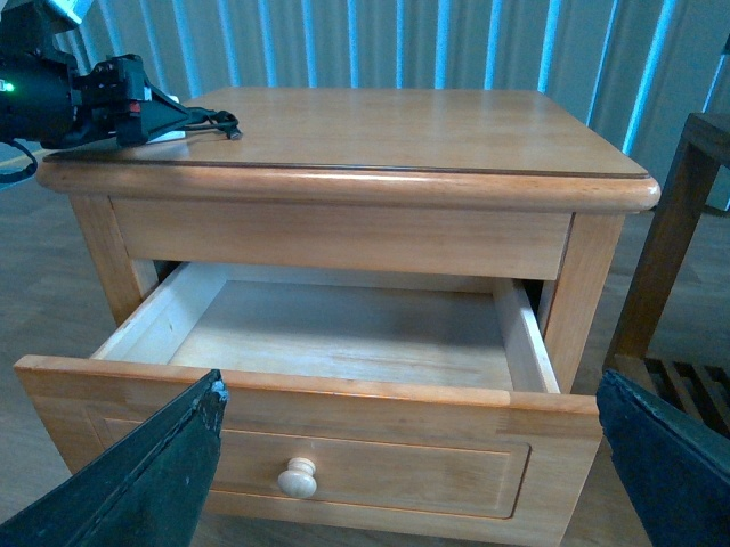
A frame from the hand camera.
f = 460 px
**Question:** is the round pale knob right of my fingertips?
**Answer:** Nope.

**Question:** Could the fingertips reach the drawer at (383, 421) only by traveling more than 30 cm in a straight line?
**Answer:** Nope.

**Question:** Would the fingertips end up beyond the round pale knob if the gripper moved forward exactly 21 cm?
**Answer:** Yep.

